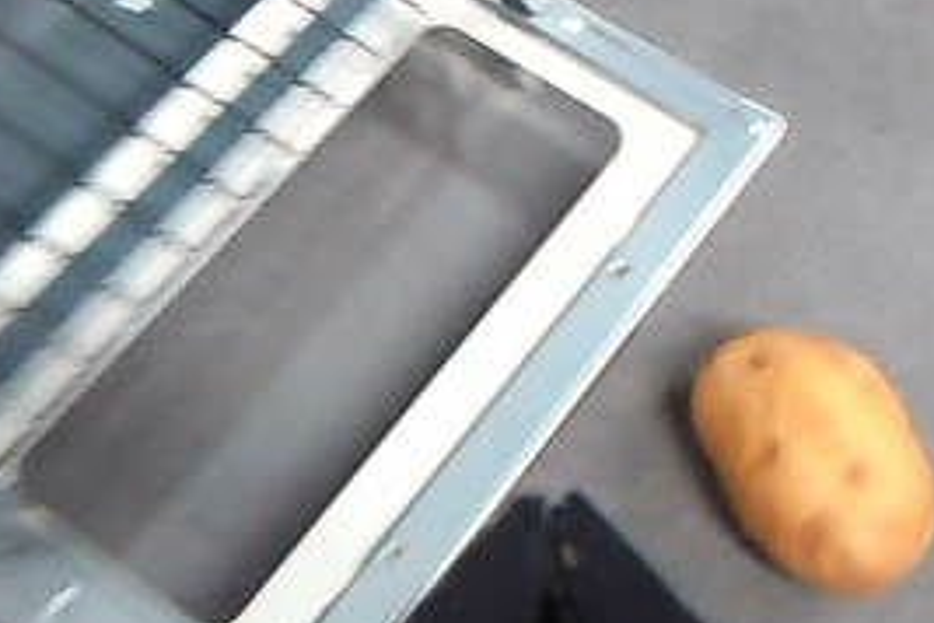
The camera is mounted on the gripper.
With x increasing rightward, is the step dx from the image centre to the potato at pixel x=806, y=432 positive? yes
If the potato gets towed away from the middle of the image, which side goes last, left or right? left
